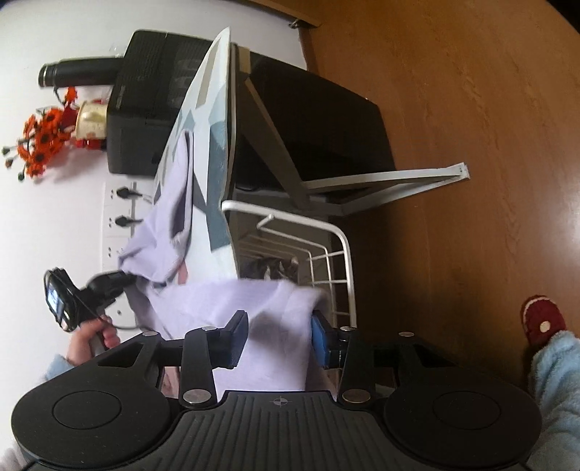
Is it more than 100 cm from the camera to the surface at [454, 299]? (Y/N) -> N
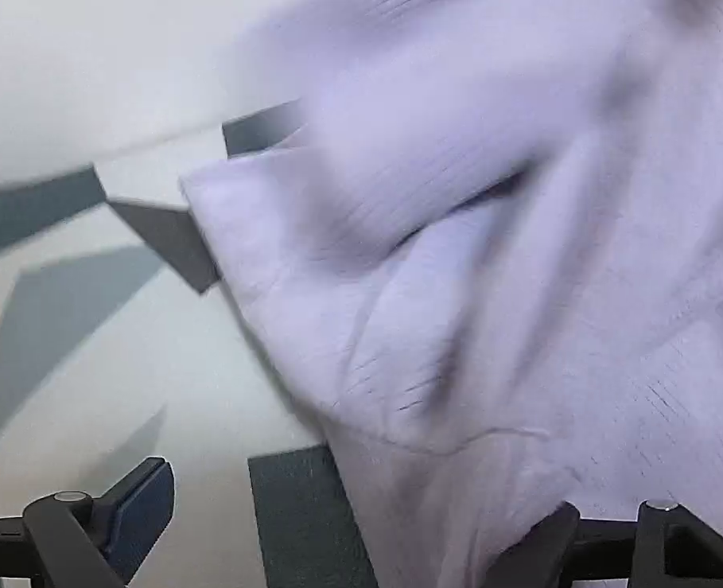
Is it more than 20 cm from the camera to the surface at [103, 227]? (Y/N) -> Y
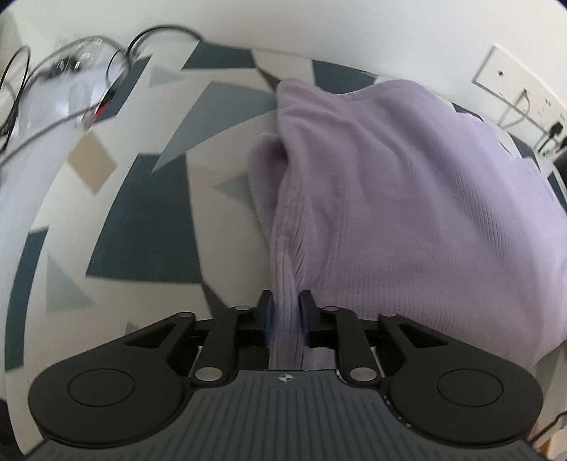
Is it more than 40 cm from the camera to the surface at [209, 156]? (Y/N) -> N
